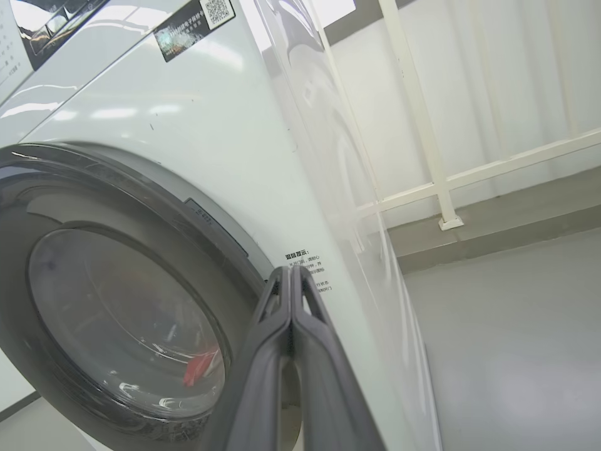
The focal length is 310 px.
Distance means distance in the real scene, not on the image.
The straight-line distance between the spot at pixel (x=427, y=196) and the spot at pixel (x=460, y=201) is 17.4 centimetres.
A string stretched from the spot at pixel (x=449, y=304) to the spot at pixel (x=590, y=373) would measure 31.8 centimetres.
The distance of the spot at pixel (x=91, y=70) from the spot at pixel (x=29, y=133) is about 11.2 centimetres.
From the camera's viewpoint, the farther of the spot at pixel (x=413, y=32) and the spot at pixel (x=590, y=373) is the spot at pixel (x=413, y=32).
